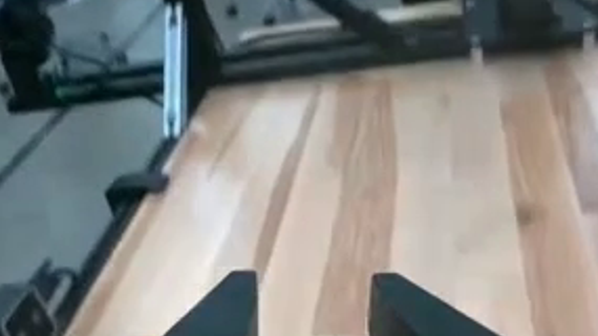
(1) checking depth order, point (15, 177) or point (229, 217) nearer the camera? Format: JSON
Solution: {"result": "point (229, 217)"}
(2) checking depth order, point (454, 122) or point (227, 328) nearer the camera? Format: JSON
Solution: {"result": "point (227, 328)"}
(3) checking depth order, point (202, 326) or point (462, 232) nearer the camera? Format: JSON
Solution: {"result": "point (202, 326)"}
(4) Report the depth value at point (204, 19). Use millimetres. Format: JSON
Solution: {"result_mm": 781}
